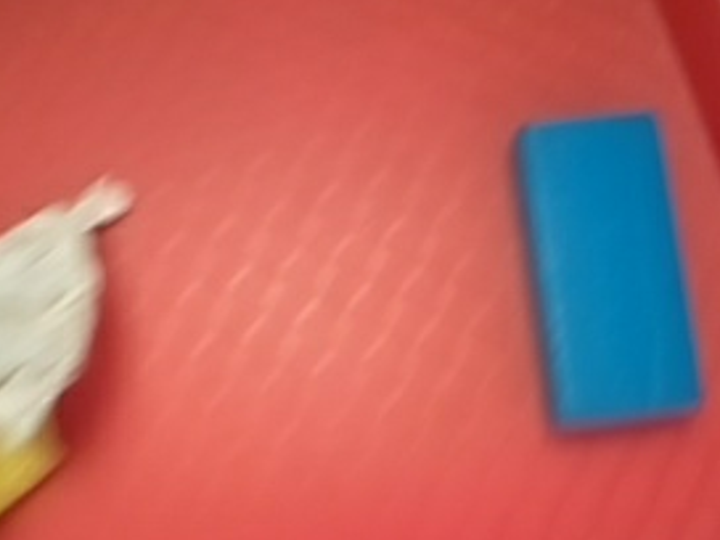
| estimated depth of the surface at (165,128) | 0.212 m. |
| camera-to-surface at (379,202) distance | 0.204 m. |
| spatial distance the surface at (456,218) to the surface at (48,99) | 0.100 m. |
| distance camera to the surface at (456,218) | 0.202 m. |
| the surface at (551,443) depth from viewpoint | 0.188 m. |
